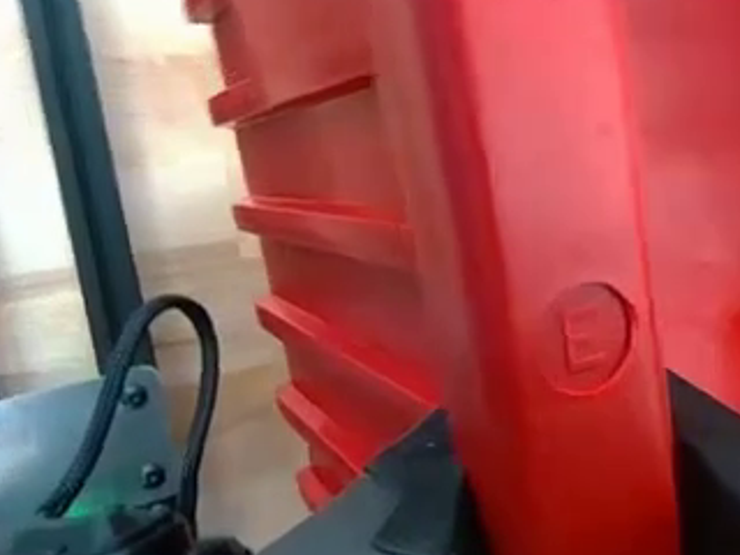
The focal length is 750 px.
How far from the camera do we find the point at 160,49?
0.337 meters

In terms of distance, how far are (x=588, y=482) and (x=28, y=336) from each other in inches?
11.09

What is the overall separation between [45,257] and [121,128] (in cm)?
6.1

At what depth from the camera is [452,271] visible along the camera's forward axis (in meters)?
0.068

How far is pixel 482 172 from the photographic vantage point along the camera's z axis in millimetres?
64

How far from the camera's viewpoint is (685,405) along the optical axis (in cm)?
8.7

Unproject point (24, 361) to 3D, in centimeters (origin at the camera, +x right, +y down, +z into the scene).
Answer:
(-12.8, 3.2, 30.7)

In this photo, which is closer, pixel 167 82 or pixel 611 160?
pixel 611 160

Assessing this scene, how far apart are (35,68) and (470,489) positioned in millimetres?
296

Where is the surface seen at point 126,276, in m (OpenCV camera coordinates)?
(-0.094, 0.000, 0.315)

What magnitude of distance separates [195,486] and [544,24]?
0.258 meters

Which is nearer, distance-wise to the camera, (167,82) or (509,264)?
(509,264)

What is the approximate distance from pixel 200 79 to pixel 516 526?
30.5cm

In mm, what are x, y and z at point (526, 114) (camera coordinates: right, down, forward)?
(14, -14, 64)

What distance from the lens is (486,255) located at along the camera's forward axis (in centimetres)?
6.5

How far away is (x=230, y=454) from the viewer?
32.7 centimetres

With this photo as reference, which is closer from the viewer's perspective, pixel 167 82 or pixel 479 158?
pixel 479 158

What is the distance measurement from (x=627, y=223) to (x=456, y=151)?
18mm

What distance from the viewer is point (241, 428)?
1.085 feet

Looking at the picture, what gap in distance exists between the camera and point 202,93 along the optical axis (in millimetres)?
341

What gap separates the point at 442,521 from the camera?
6.4 cm
